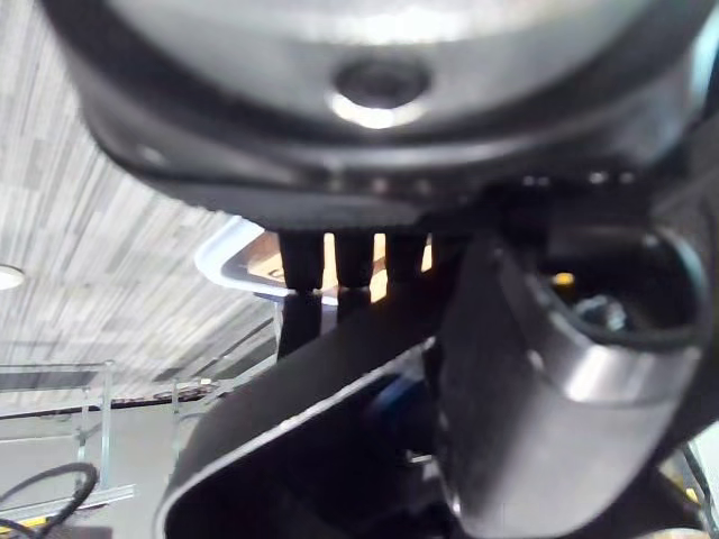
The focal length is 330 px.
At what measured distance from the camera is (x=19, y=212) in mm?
876

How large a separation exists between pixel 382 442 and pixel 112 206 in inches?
43.40

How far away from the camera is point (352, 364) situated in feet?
0.272

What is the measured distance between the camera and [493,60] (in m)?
0.040

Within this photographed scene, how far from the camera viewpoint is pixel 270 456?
0.388ft

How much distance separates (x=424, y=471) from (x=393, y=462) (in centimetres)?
1.2

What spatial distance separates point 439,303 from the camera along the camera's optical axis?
0.082 meters

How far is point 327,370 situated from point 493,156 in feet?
0.206

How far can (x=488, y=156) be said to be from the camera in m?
0.046

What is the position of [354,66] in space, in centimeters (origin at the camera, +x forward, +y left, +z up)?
(4.1, 0.2, 2.7)

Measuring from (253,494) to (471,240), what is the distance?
0.380 feet

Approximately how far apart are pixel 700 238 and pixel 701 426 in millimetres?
42

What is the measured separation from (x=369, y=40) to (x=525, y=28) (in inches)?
0.71

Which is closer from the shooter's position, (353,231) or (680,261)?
(680,261)

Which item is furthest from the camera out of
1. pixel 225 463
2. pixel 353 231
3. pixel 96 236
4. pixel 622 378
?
pixel 96 236

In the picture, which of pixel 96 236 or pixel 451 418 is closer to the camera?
pixel 451 418

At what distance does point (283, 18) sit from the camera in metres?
0.039

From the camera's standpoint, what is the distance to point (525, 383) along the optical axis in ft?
0.147

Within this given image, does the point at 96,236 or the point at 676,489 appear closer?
the point at 676,489

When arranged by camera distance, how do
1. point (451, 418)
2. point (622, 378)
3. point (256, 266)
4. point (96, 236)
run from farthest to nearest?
point (96, 236) → point (256, 266) → point (451, 418) → point (622, 378)

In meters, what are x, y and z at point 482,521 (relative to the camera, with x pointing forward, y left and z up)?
(0.059, -0.019, -0.042)

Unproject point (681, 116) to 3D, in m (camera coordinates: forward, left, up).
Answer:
(0.042, -0.039, 0.022)

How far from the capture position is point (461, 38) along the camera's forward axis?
3.9 cm
